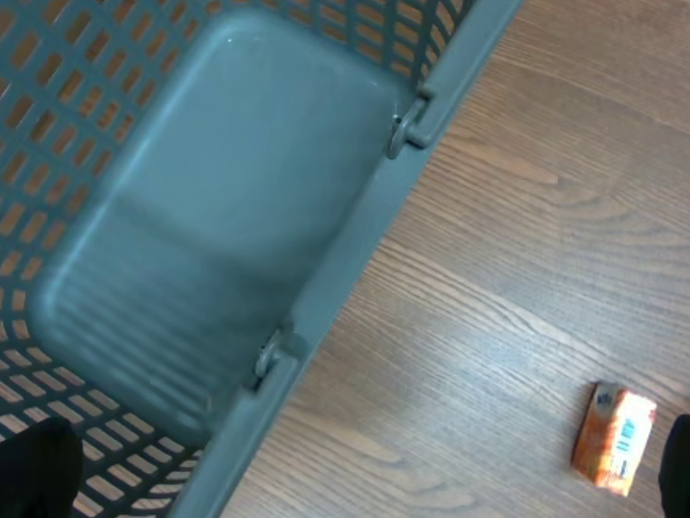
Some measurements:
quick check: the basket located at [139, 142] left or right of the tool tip Left.
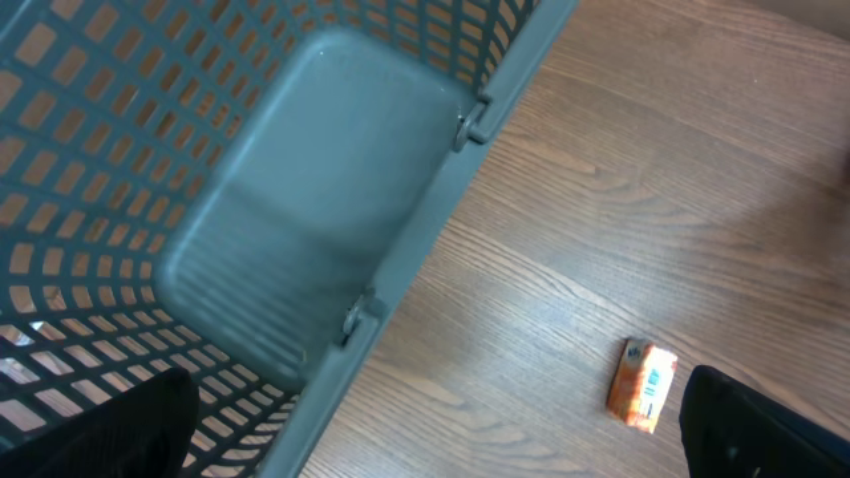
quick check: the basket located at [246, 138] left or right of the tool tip Left.
